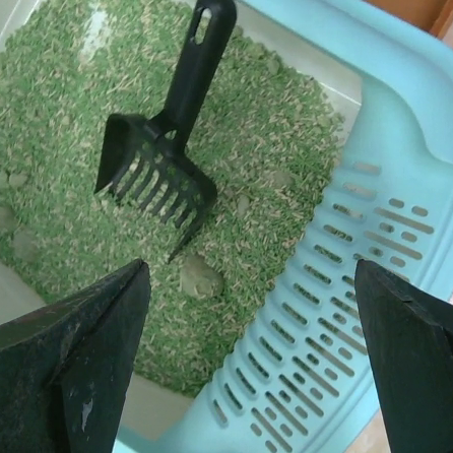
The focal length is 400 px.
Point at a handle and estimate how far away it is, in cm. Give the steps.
Position in the image: (200, 57)
Edges: (178, 63), (213, 75)
Size in pixels = √((213 − 178)² + (75 − 63)²) = 37 px
True size ≈ 2.2 cm
Distance = focal length × true size ÷ size in pixels = 400 × 2.2 ÷ 37 = 23.8 cm
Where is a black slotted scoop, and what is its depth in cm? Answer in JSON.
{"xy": [146, 168], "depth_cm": 34.4}
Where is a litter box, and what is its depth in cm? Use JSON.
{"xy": [405, 204], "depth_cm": 20.6}
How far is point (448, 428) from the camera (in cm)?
7.8
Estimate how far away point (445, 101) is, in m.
0.193
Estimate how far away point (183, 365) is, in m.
0.323
